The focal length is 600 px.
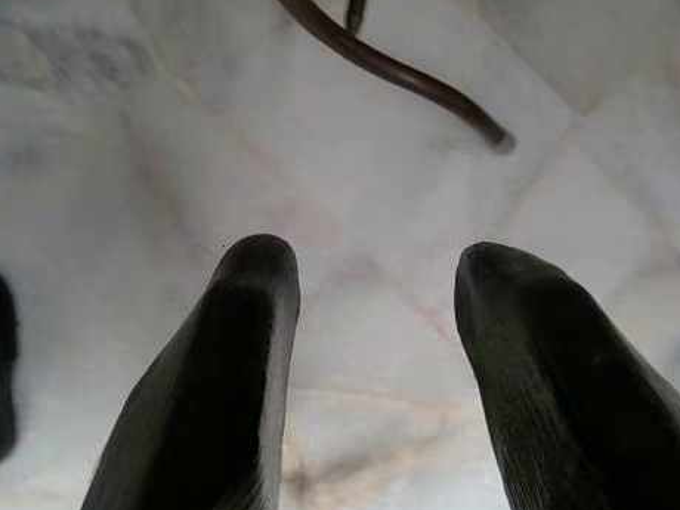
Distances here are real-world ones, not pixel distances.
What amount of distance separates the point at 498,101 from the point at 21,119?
54.1 centimetres

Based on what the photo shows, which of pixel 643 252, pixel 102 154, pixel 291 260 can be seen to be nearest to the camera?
pixel 291 260

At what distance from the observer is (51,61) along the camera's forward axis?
63.6cm

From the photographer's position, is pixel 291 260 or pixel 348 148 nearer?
pixel 291 260

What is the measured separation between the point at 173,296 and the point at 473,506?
395 millimetres

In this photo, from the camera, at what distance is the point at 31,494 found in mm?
614

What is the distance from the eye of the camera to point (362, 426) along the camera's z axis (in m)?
0.654

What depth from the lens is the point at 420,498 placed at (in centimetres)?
65.7

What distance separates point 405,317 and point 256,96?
0.974 feet

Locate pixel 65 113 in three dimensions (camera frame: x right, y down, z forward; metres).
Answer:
(-0.303, -0.156, 0.635)

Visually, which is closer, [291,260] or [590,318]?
[590,318]

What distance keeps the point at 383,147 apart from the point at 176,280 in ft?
0.894

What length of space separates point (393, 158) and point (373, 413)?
0.281m

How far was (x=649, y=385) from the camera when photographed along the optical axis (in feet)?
0.214

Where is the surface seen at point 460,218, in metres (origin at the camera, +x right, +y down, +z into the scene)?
(0.135, -0.042, 0.677)

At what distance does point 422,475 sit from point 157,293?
346 millimetres

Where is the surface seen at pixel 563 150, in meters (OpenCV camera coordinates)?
(0.263, -0.124, 0.703)

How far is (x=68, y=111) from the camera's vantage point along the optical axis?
2.086 ft

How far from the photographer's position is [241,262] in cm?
8.6

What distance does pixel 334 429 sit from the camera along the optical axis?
65.1 cm

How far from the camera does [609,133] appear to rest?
0.722m

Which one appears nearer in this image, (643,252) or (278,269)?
(278,269)

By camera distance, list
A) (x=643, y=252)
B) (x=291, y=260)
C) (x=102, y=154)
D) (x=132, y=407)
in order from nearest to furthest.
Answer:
(x=132, y=407)
(x=291, y=260)
(x=102, y=154)
(x=643, y=252)
